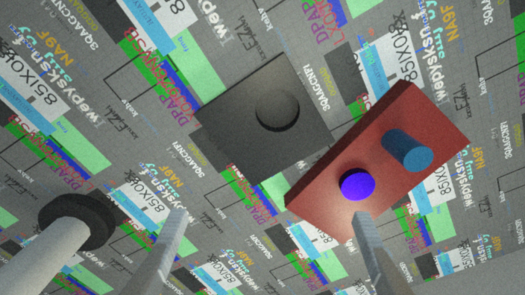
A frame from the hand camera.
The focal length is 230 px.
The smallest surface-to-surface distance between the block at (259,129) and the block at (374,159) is 1.3cm.
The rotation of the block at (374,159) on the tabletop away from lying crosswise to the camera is 52 deg.
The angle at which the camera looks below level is 64 deg.
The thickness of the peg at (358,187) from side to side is 4.0cm.
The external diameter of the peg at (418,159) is 2.8cm.
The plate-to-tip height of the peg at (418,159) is 4.6cm.
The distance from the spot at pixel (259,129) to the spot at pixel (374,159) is 13.8cm.
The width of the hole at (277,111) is 4.8cm.
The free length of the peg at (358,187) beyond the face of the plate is 1.1cm.
